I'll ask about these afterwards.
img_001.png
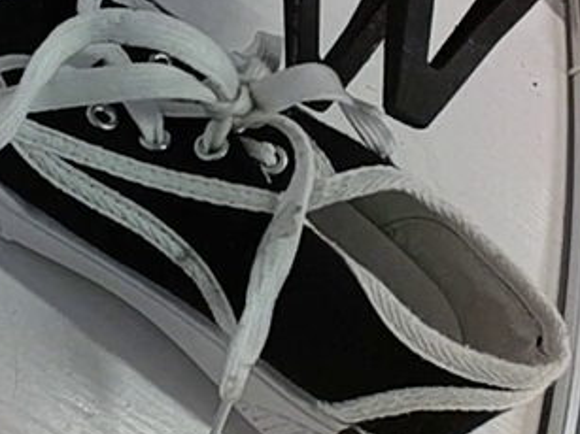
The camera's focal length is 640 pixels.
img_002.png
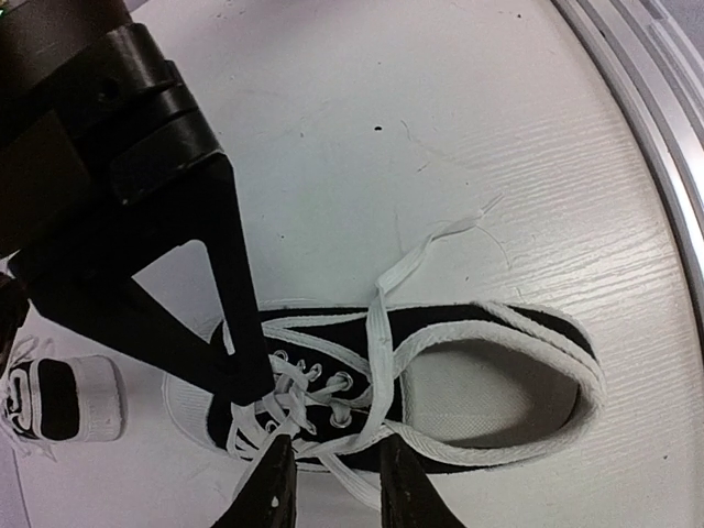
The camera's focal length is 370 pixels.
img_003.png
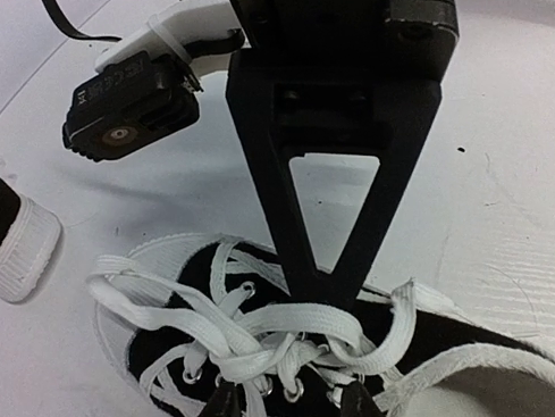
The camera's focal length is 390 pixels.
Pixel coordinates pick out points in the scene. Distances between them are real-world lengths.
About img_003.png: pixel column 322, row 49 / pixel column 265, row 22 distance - 0.02 m
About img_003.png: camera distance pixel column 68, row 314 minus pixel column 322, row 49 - 0.12 m
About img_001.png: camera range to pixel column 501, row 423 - 0.27 m
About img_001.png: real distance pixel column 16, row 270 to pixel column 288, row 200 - 0.09 m
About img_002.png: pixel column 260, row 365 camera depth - 0.12 m
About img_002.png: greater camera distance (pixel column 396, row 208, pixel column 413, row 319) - pixel column 396, row 208
